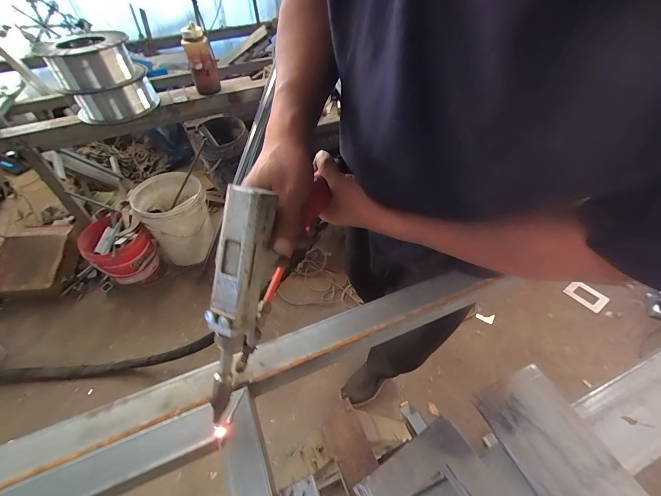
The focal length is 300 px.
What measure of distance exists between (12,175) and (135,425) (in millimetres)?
2638

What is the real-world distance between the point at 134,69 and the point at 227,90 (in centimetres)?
30.9

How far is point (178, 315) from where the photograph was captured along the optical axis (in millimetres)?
1389

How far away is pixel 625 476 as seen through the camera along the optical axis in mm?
323

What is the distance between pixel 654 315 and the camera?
1374 millimetres

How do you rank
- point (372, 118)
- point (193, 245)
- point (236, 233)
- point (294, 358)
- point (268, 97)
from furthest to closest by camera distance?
point (193, 245) → point (268, 97) → point (294, 358) → point (372, 118) → point (236, 233)

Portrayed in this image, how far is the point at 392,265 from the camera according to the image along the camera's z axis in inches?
22.54

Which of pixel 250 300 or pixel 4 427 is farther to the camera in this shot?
pixel 4 427

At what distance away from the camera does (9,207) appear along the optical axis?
6.387 feet

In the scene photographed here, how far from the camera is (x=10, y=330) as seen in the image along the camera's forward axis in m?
1.305

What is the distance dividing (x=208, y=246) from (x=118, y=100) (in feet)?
2.387

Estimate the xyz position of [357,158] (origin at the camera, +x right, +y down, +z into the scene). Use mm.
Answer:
(31, -103, 350)

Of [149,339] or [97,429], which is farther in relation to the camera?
[149,339]

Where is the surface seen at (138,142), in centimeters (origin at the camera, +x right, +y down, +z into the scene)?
(-144.7, -79.6, 229.0)

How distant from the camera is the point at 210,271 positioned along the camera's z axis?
1.503 metres

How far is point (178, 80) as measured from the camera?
208.2 cm

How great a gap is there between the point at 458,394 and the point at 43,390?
64.89 inches

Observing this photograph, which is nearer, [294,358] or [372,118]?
[372,118]

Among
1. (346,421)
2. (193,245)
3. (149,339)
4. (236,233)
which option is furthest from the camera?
(193,245)

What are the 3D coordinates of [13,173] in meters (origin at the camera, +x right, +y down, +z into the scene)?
(-2.096, -0.494, 2.013)

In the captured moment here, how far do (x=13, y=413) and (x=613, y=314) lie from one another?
256.5 centimetres

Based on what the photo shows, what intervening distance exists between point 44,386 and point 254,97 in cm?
146.3

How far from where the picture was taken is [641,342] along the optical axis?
127.5 cm
